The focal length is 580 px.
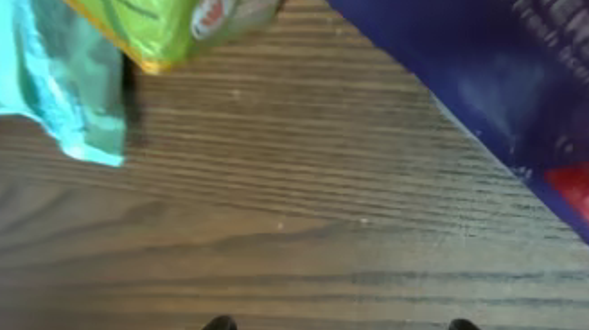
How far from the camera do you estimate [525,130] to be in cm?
10.1

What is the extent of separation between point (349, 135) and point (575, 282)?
0.273 ft

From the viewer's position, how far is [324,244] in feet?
0.691

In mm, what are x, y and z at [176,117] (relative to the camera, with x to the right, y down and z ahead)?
(-42, -17, 214)

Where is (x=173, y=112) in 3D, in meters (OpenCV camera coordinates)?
(-0.043, -0.019, 0.213)

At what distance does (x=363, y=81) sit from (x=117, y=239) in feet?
0.459

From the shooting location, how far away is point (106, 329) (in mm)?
292

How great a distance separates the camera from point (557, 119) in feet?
0.316

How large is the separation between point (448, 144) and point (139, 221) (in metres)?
0.136

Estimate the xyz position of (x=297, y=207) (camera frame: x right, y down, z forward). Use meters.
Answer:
(0.001, 0.015, 0.208)

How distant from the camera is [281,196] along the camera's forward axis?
8.24 inches

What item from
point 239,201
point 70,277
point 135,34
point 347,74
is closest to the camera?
point 135,34

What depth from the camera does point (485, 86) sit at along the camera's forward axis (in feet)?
0.334

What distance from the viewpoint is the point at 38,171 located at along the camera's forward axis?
262 mm

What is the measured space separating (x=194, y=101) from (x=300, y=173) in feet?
0.149

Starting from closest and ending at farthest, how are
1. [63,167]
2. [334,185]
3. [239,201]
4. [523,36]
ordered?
[523,36] → [334,185] → [239,201] → [63,167]

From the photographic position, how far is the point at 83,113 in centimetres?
19.1

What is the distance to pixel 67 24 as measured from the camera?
0.179 meters

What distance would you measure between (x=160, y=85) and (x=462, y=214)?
11.3 cm

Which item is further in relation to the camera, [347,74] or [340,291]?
[340,291]

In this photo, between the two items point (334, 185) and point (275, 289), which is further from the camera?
point (275, 289)

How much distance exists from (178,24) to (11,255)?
21.9 cm

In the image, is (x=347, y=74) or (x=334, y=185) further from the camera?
(x=334, y=185)
